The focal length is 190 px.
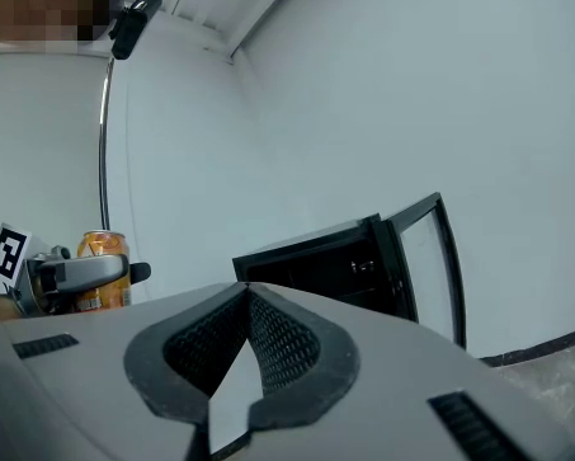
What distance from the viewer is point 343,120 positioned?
39.78 inches

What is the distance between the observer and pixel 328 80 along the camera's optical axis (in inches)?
38.58

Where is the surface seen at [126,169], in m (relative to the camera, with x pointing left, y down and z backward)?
(0.704, -0.246, -0.628)

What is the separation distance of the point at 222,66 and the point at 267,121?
0.715 meters

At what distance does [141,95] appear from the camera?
2.285 feet

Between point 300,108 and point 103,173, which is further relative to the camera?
point 300,108

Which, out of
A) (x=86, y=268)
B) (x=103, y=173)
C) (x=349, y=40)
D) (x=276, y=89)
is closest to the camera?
(x=86, y=268)

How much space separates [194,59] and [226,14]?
1.869ft

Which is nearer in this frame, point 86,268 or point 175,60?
point 86,268

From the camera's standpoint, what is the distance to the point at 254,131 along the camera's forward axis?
1.307 meters

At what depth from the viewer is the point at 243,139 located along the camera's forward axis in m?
1.203

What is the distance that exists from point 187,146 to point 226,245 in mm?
587

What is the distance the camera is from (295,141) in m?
1.220

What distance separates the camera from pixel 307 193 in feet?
4.119

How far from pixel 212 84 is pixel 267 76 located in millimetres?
444

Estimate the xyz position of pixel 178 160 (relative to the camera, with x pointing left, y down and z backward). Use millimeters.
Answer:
(556, -348, -831)

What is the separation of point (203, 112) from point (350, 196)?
1.060 m

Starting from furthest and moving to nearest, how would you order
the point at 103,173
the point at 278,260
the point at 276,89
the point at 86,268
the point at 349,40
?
1. the point at 276,89
2. the point at 349,40
3. the point at 103,173
4. the point at 278,260
5. the point at 86,268

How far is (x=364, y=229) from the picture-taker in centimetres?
43.6

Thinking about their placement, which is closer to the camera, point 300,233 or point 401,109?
point 401,109

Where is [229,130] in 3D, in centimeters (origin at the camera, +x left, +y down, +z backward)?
(37.8, -66.9, -112.3)

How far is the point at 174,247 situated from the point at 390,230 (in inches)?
31.26

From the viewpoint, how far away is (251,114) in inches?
52.42
